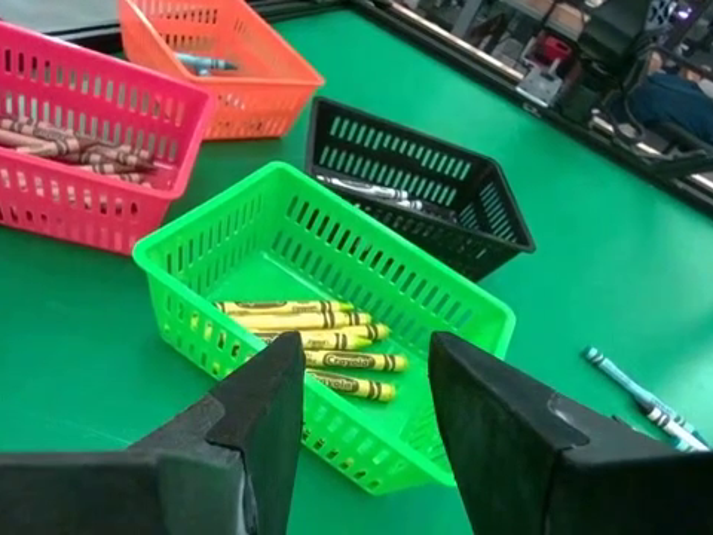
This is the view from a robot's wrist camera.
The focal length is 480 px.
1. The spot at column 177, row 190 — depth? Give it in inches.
8.4 inches
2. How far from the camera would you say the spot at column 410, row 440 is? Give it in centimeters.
23.0 centimeters
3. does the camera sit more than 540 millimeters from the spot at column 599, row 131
yep
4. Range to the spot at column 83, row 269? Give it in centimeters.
22.9 centimeters
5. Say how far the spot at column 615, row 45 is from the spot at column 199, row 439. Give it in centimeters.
71.4 centimeters
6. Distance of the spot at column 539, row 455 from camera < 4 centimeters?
nope
